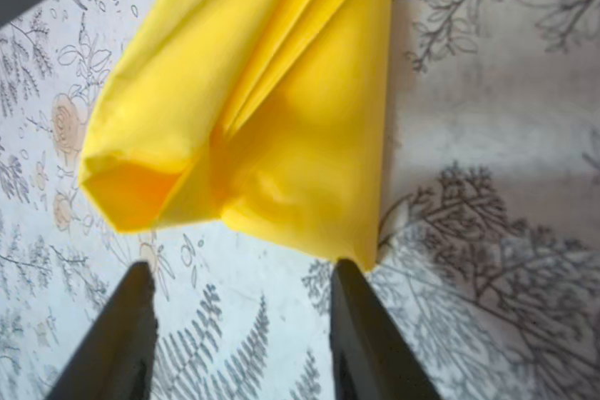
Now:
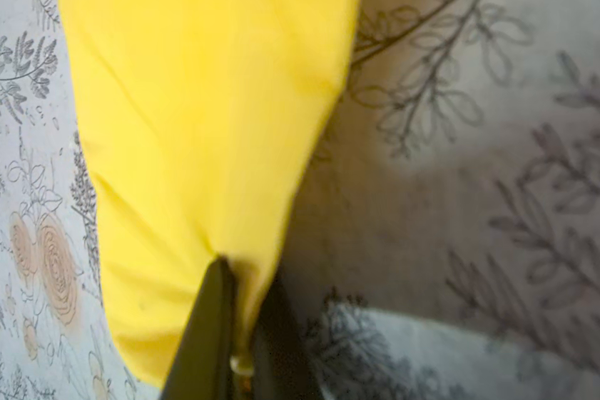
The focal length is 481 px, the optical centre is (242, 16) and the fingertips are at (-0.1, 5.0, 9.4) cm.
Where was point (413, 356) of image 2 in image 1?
[531, 217]
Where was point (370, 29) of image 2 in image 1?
out of view
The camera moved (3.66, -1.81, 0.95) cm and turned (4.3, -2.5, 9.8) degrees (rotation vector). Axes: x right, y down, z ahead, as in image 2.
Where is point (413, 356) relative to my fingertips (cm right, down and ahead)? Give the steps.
In image 1: (531, 217)
Lens distortion: small
Corrected for the turn = (531, 217) rotated by (-4.3, 2.5, -9.8) degrees = (606, 209)
Parallax in x = 606 − 413 = 193 px
Pixels from centre = 606 − 242 = 364 px
Depth = (focal length × move right − pixels from centre × move ahead) / parallax = (481 × 3.66 − 364 × 0.95) / 193 = (1760.46 − 345.8) / 193 = 1414.66 / 193 = 7.3 cm
Right of the camera ≈ 2.6 cm
Down from the camera ≈ 4.9 cm
Offset = (right, down, depth) − fingertips = (2.6, 4.9, 7.3) − (-0.1, 5.0, 9.4) = (2.7, -0.1, -2.1) cm
Between the fingers? maybe
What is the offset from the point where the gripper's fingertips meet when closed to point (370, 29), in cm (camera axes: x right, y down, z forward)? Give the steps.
In image 1: out of view, so can't triangulate
Depth ≈ 7.5 cm
Right of the camera = (x − centre x) × depth / focal length = (370 − 242) × 7.5 / 481 = 2.0 cm
Down from the camera = (y − centre y) × depth / focal length = (29 − 16) × 7.5 / 481 = 0.2 cm
Offset = (right, down, depth) − fingertips = (2.0, 0.2, 7.5) − (-0.1, 5.0, 9.4) = (2.1, -4.8, -1.9) cm
Between the fingers? no
